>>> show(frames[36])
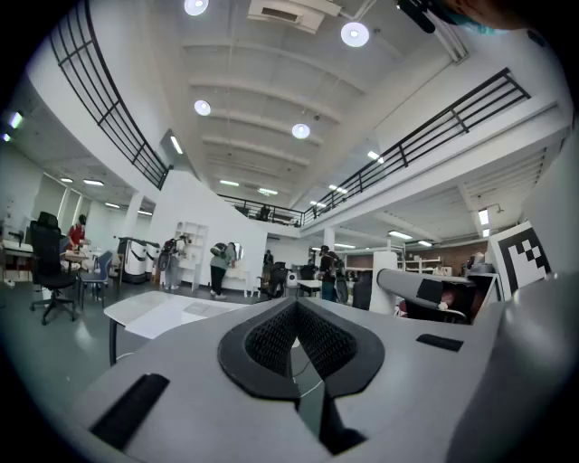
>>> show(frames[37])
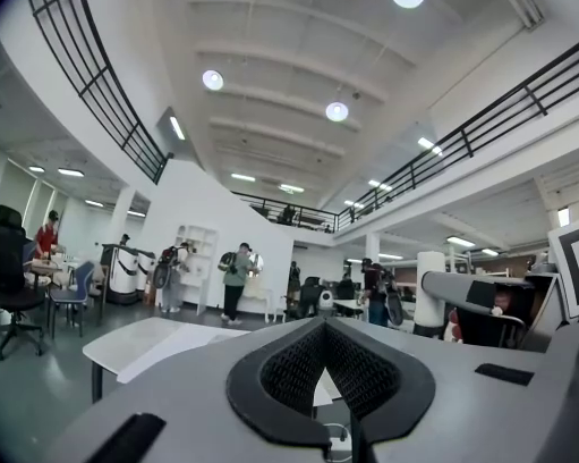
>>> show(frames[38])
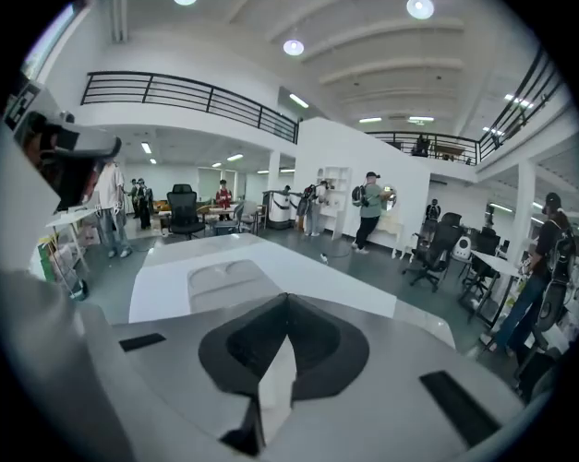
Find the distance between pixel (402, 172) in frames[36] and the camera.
Estimated at 2.1 meters.
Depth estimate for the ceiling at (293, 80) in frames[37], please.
Around 4.1 meters.
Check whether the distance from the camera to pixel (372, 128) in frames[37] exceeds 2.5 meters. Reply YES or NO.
YES.
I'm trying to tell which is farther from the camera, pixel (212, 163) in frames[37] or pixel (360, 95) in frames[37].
Pixel (212, 163) in frames[37], it's more distant.
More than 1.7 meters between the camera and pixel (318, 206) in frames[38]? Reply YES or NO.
YES.
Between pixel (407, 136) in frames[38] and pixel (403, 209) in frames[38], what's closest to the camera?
The nearer one is pixel (403, 209) in frames[38].
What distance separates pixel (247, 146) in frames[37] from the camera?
Depth: 7.2 meters.
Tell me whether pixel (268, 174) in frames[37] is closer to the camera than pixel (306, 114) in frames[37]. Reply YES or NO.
NO.
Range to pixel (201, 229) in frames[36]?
3.7 meters.
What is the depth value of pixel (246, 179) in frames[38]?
Depth: 8.9 meters.
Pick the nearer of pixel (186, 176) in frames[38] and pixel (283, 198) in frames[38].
It looks like pixel (283, 198) in frames[38] is nearer.
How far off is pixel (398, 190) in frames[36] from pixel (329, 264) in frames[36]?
My estimate is 2.0 meters.
